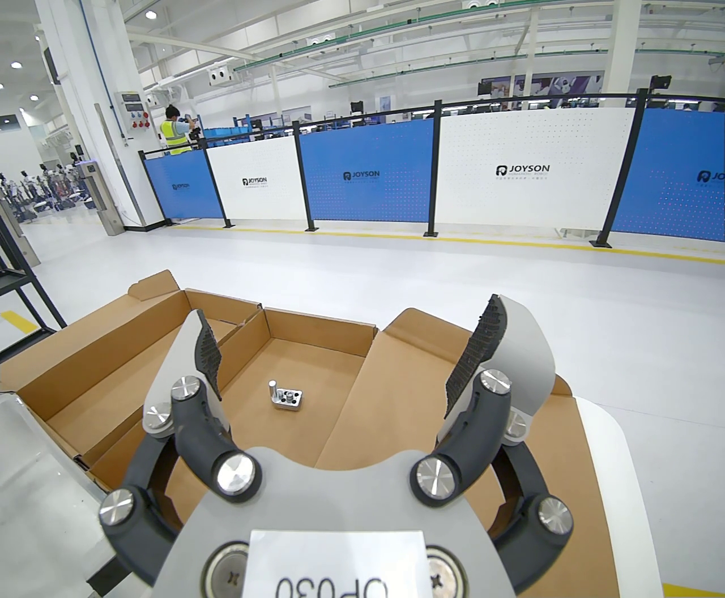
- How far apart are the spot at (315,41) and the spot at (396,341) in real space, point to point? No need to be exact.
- Straight line: 7.0 m.
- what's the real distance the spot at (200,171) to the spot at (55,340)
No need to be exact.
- I get 3.4 m.
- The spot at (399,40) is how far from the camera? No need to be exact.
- 5.1 m from the camera.
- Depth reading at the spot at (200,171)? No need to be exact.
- Approximately 3.3 m.
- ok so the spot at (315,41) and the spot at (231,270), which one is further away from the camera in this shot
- The spot at (315,41), by depth.
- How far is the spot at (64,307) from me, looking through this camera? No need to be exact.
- Roughly 2.1 m.
